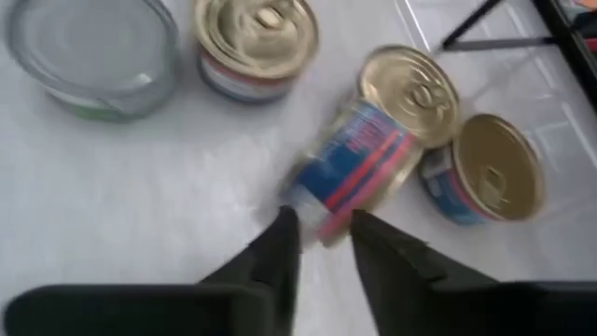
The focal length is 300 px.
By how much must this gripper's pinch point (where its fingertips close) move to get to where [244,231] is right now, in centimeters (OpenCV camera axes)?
(-4.9, 2.2, 9.0)

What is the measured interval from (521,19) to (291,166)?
0.391 m

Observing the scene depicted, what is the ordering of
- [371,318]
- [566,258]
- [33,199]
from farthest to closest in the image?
[566,258] → [371,318] → [33,199]

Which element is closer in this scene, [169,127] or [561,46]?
[169,127]

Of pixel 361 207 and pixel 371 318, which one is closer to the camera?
pixel 361 207

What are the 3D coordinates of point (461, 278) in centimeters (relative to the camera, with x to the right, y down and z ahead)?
(3.1, 2.1, 5.9)

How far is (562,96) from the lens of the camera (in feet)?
1.189

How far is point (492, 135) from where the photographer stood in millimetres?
238

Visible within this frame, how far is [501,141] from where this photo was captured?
0.239 meters

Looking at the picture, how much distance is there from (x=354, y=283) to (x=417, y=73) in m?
0.163

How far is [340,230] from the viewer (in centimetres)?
14.8

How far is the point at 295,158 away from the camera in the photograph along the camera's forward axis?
0.745 feet

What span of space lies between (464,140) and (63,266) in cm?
27.1

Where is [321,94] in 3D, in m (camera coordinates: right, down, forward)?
(0.015, -0.063, 0.253)

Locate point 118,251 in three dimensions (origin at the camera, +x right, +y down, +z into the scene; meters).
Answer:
(-0.107, 0.047, 0.173)

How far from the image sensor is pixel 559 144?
33.2cm

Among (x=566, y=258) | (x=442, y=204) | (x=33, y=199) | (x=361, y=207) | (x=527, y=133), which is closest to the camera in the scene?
(x=361, y=207)

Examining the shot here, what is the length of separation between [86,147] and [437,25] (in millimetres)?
351

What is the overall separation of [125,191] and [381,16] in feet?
0.926

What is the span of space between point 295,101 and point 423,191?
12.9cm

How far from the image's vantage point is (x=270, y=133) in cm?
22.8

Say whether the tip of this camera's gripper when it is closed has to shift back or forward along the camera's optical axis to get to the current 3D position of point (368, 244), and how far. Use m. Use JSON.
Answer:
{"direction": "back", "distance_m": 0.020}

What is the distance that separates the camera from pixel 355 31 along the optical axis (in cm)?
28.9

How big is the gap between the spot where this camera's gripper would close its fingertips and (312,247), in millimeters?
107

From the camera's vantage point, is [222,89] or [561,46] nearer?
[222,89]

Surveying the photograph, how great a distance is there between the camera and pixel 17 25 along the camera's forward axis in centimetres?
16.0

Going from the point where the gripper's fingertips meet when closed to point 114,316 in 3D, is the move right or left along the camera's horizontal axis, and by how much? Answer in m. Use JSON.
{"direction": "left", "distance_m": 0.033}
